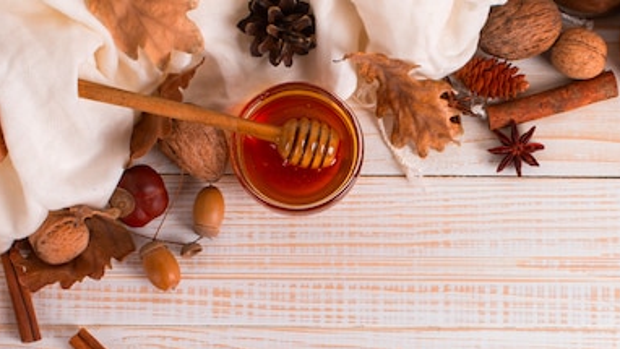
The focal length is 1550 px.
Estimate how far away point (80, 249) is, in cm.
89.5
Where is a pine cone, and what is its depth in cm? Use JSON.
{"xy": [492, 78], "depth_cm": 91.0}
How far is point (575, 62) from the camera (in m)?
0.90
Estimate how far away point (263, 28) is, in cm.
87.4
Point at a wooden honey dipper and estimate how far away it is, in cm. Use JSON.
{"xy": [286, 138], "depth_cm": 86.2}
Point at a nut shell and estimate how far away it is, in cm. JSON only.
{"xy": [197, 150], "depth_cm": 88.8}
